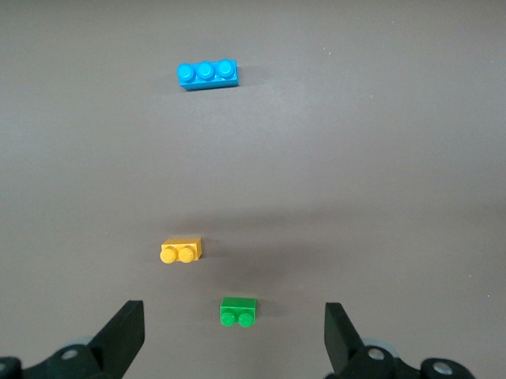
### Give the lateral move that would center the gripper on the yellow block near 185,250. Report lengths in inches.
Roughly 4.3 inches left.

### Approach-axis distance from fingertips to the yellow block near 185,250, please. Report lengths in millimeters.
Around 350 millimeters to go.

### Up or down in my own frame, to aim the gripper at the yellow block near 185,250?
The gripper should go down.

